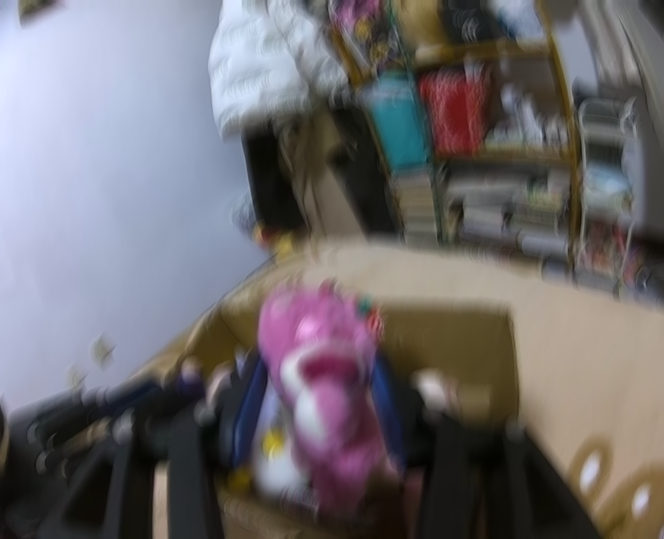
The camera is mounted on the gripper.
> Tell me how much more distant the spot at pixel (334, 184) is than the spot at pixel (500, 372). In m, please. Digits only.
0.913
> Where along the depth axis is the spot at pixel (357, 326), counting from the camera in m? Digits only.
0.106
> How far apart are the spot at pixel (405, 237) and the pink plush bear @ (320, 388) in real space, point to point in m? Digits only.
1.104
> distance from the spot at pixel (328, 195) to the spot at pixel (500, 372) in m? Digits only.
1.014
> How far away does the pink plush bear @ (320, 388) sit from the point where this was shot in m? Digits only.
0.085
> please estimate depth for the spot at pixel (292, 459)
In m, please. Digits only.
0.161
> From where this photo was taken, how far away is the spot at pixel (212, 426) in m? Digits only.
0.065
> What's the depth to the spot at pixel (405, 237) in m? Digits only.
1.134
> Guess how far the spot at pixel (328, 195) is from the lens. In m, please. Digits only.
1.096
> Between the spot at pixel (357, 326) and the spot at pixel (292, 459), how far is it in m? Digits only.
0.125
